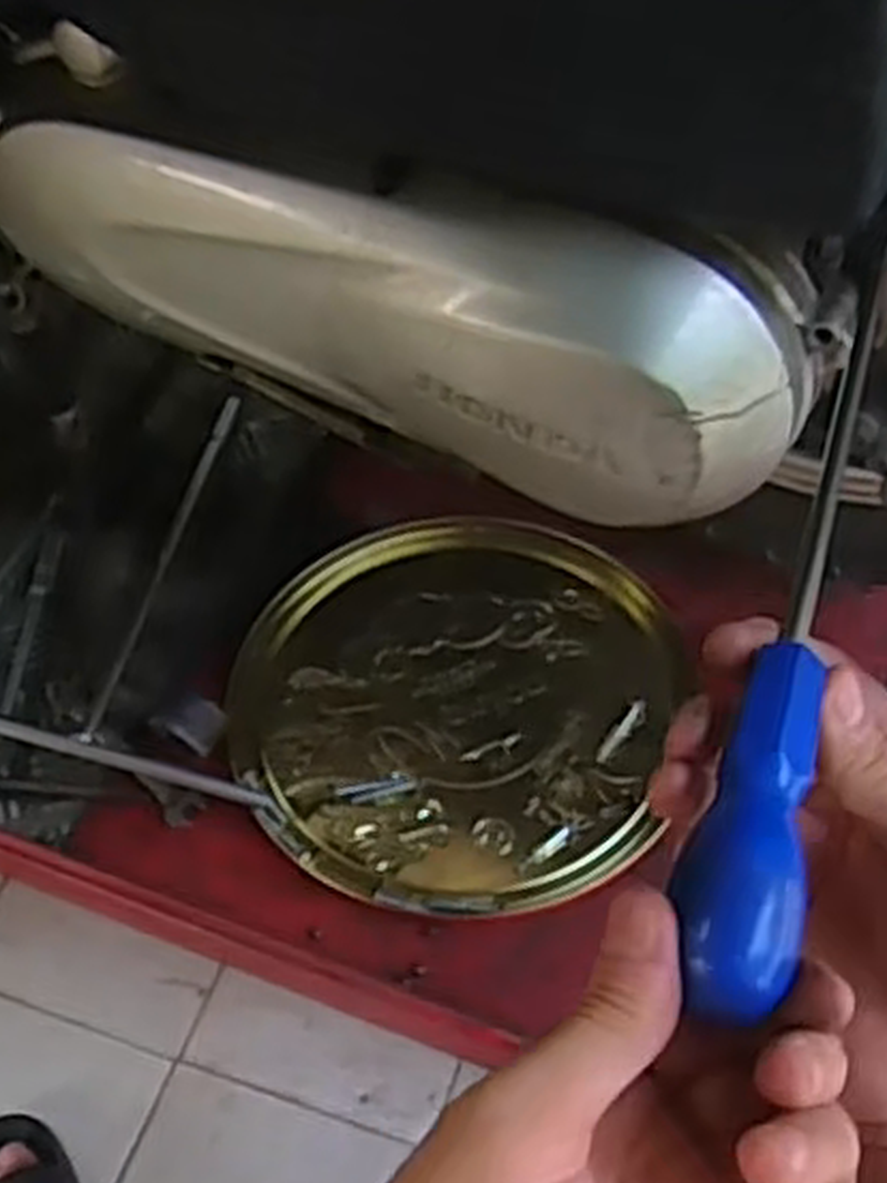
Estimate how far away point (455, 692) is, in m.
0.73
